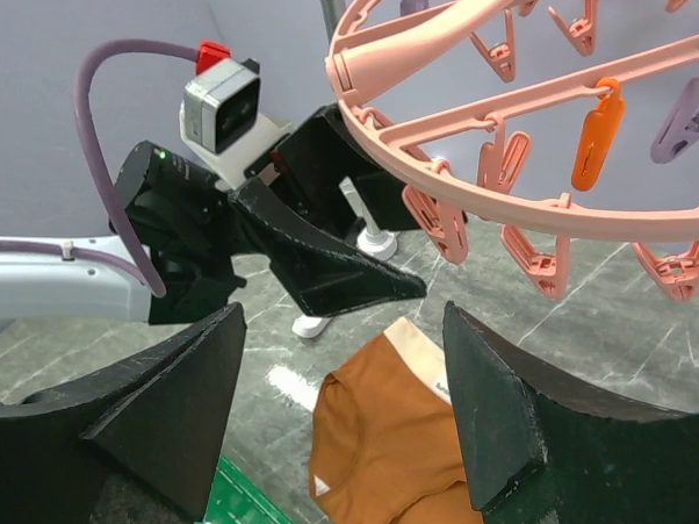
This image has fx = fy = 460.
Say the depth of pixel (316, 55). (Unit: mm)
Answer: 773 millimetres.
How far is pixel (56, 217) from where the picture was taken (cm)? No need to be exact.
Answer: 79 centimetres.
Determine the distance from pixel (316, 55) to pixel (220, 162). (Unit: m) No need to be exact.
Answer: 0.57 metres.
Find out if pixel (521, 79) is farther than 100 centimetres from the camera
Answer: No.
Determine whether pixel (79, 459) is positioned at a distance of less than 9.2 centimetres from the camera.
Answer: Yes.
